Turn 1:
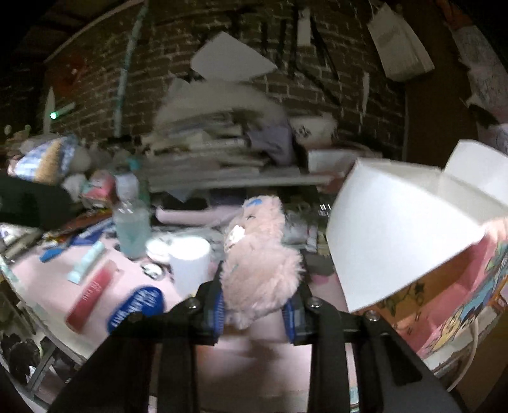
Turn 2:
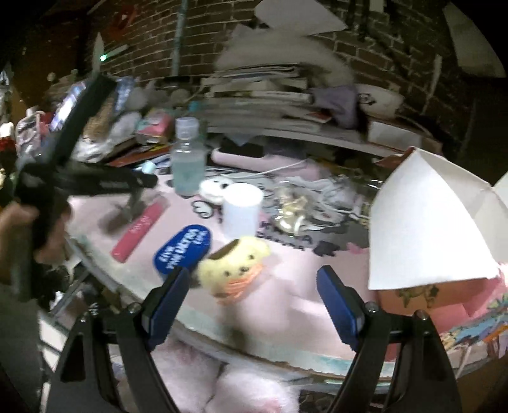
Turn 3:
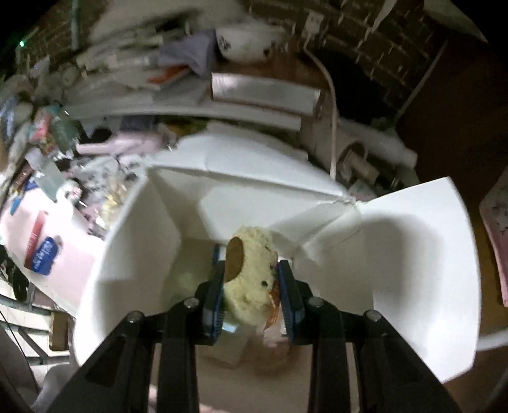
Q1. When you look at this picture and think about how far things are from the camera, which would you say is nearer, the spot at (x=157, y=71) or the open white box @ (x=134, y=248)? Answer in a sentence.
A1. When the spot at (x=157, y=71) and the open white box @ (x=134, y=248) are compared by distance to the camera, the closer is the open white box @ (x=134, y=248).

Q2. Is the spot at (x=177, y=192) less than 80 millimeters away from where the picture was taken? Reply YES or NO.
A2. NO

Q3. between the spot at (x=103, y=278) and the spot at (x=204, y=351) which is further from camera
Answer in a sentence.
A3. Of the pair the spot at (x=103, y=278) and the spot at (x=204, y=351), the one farther out is the spot at (x=204, y=351).

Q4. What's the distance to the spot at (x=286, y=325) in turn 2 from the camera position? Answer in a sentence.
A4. The image puts the spot at (x=286, y=325) in turn 2 at a depth of 141 millimeters.

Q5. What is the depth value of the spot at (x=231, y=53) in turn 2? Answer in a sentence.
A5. The spot at (x=231, y=53) in turn 2 has a depth from the camera of 381 millimeters.

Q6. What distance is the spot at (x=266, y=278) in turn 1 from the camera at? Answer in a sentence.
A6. From where the picture was taken, the spot at (x=266, y=278) in turn 1 is about 84 millimeters away.

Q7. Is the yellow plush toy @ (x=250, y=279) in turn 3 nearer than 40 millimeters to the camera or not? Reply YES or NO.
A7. NO

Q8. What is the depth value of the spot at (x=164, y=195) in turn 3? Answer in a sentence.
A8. The estimated depth of the spot at (x=164, y=195) in turn 3 from the camera is 142 millimeters.

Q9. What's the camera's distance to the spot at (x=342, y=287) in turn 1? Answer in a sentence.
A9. Seen from the camera, the spot at (x=342, y=287) in turn 1 lies at a depth of 91 millimeters.

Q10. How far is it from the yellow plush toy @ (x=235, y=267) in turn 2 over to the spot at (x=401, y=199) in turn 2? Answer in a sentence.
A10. distance from the yellow plush toy @ (x=235, y=267) in turn 2 to the spot at (x=401, y=199) in turn 2 is roughly 142 millimeters

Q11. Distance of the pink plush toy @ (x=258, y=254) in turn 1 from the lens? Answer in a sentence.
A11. Measured from the camera, the pink plush toy @ (x=258, y=254) in turn 1 is 94 millimeters away.

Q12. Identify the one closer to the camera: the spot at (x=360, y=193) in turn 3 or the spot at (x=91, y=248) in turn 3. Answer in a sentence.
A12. Of the spot at (x=360, y=193) in turn 3 and the spot at (x=91, y=248) in turn 3, the one in front from the camera's view is the spot at (x=91, y=248) in turn 3.

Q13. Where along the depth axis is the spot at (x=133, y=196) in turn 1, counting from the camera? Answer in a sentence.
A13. From the lens, the spot at (x=133, y=196) in turn 1 is about 201 millimeters away.

